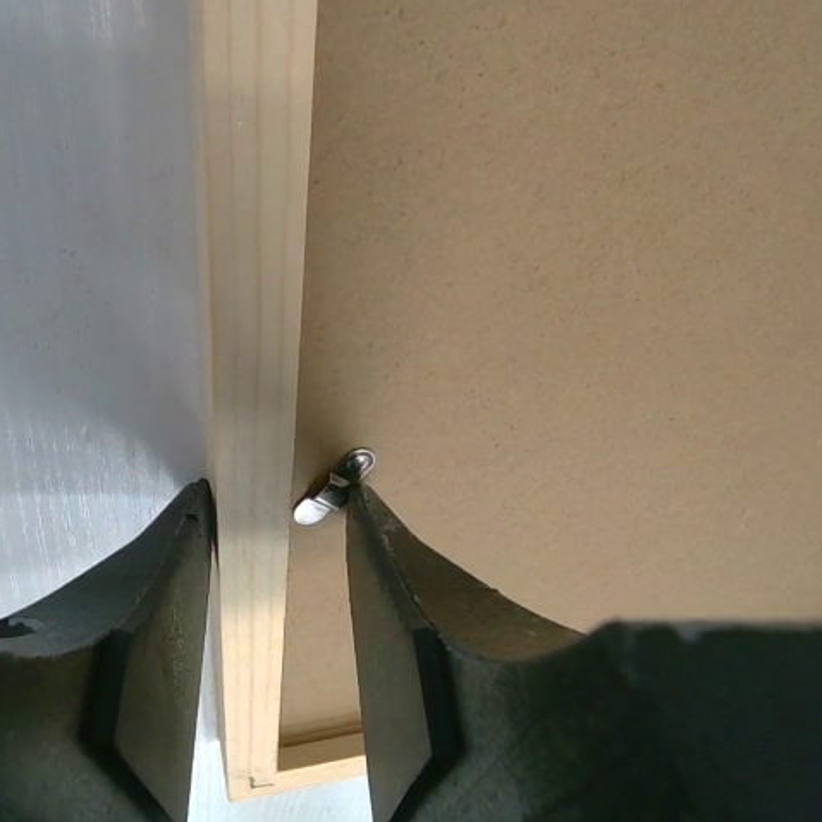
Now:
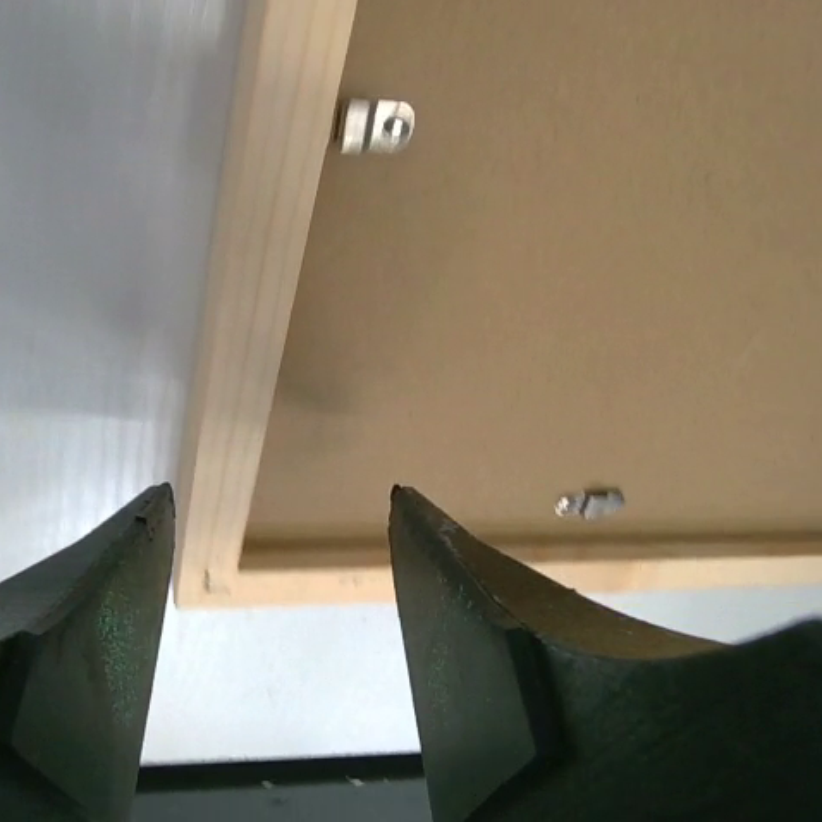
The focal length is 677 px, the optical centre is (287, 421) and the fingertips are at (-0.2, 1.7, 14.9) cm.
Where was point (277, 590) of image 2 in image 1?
[313, 781]
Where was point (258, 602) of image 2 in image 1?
[298, 791]
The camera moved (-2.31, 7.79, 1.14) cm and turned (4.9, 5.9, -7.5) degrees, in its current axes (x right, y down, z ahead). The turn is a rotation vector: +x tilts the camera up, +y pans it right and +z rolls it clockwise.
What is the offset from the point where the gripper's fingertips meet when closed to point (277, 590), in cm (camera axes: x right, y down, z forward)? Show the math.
Same point in image 1: (313, 781)
Lens distortion: small
Corrected for the turn = (313, 781) rotated by (-4.9, -5.9, 7.5) degrees = (189, 857)
Parallax in y = 857 - 590 = 267 px
Pixels from centre = 857 - 421 = 436 px
Depth = (focal length × move down - pixels from centre × move ahead) / parallax = (677 × 7.79 - 436 × 1.14) / 267 = (5273.83 - 497.04) / 267 = 4776.79 / 267 = 17.9 cm
Right of the camera = (x - centre x) × depth / focal length = (277 - 287) × 17.9 / 677 = -0.3 cm
Down from the camera = (y - centre y) × depth / focal length = (590 - 421) × 17.9 / 677 = 4.5 cm
From the fingertips = (right, down, depth) - fingertips = (-0.3, 4.5, 17.9) - (-0.2, 1.7, 14.9) = (-0.1, 2.8, 3.0) cm
Would the fingertips close on that exact spot? no
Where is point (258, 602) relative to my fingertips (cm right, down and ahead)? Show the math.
Same point in image 1: (298, 791)
Lens distortion: small
Corrected for the turn = (298, 791) rotated by (-4.9, -5.9, 7.5) degrees = (172, 867)
Parallax in y = 867 - 602 = 265 px
Pixels from centre = 867 - 421 = 446 px
Depth = (focal length × move down - pixels from centre × move ahead) / parallax = (677 × 7.79 - 446 × 1.14) / 265 = (5273.83 - 508.44) / 265 = 4765.39 / 265 = 18.0 cm
Right of the camera = (x - centre x) × depth / focal length = (258 - 287) × 18.0 / 677 = -0.8 cm
Down from the camera = (y - centre y) × depth / focal length = (602 - 421) × 18.0 / 677 = 4.8 cm
From the fingertips = (right, down, depth) - fingertips = (-0.8, 4.8, 18.0) - (-0.2, 1.7, 14.9) = (-0.6, 3.1, 3.1) cm
Would the fingertips close on that exact spot? no
